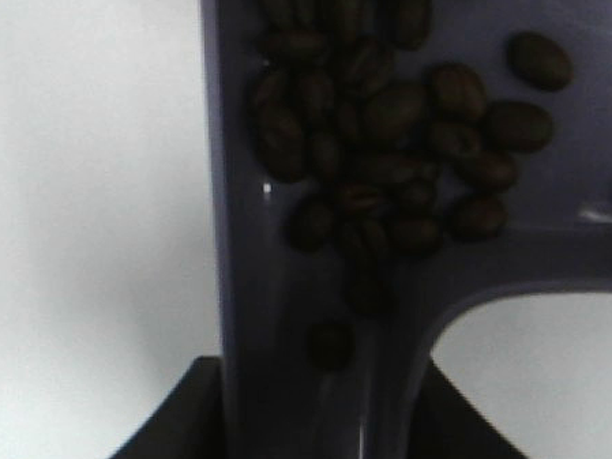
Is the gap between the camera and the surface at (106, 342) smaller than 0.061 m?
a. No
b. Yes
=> a.
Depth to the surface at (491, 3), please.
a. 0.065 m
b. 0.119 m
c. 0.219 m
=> b.
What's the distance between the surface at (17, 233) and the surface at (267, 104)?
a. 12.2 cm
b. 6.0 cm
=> b.
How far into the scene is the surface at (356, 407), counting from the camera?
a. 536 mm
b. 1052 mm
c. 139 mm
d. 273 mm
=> c.
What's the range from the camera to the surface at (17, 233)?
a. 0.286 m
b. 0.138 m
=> b.
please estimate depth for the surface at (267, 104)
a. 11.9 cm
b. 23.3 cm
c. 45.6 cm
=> a.
